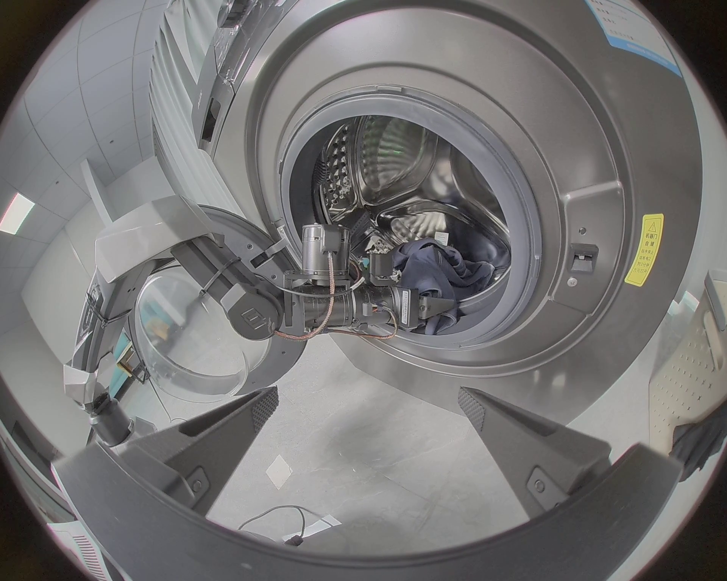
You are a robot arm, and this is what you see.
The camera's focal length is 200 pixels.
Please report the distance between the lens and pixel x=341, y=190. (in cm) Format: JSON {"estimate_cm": 49.0}
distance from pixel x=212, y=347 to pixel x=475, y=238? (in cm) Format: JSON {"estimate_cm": 65.3}
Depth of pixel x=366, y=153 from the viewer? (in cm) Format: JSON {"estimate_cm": 44.6}
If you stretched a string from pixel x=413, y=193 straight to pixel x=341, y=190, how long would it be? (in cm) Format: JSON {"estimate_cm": 18.8}
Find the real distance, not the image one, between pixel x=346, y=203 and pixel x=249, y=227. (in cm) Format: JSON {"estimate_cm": 29.6}
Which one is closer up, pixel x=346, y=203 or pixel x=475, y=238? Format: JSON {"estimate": "pixel x=475, y=238"}
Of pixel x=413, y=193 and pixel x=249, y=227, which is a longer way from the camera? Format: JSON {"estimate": "pixel x=413, y=193"}
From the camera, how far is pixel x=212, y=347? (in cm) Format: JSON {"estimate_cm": 35.6}
